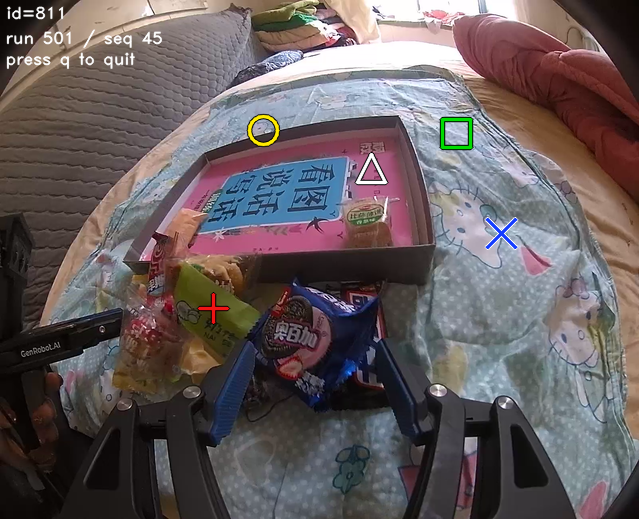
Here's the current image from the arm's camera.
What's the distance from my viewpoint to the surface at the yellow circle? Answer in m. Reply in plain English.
The z-distance from the camera to the surface at the yellow circle is 0.381 meters.
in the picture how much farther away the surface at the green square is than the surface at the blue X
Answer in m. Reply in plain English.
Along the optical axis, the surface at the green square is offset behind the surface at the blue X by 0.091 meters.
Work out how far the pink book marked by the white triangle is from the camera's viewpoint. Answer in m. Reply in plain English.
Measured from the camera, the pink book marked by the white triangle is 0.234 meters away.
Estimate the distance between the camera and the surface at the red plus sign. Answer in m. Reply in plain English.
From where the picture was taken, the surface at the red plus sign is about 0.140 meters away.
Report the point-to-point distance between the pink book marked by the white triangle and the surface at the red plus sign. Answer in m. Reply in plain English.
The straight-line distance between the pink book marked by the white triangle and the surface at the red plus sign is 0.204 meters.
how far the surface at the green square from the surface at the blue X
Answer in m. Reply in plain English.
The 3D distance between the surface at the green square and the surface at the blue X comes to 0.191 meters.
